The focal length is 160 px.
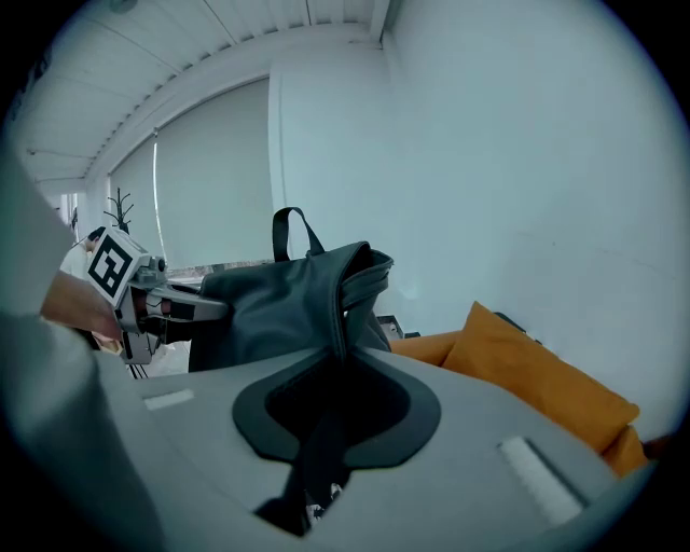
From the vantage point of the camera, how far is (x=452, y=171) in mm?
659

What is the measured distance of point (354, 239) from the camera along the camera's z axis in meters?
1.295

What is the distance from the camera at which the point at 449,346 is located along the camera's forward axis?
510 mm

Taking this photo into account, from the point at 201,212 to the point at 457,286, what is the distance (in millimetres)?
2312

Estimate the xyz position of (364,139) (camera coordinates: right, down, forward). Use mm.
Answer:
(160, -1032, 1059)

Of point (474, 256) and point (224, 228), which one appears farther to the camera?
point (224, 228)

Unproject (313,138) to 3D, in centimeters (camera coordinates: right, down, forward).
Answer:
(-24.4, -104.2, 105.1)

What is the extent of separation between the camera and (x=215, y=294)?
186 millimetres

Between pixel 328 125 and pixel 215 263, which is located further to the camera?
pixel 215 263

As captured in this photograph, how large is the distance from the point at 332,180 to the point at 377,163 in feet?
1.248

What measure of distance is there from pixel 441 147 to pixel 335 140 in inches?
30.94

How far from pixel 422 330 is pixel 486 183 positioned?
107.7 centimetres

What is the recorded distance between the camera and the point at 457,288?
0.740m

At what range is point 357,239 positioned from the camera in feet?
4.251

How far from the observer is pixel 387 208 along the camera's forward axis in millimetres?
1222

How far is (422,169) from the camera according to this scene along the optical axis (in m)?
0.910

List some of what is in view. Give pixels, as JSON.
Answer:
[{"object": "bag", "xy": [339, 314]}]

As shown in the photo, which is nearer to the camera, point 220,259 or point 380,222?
point 380,222
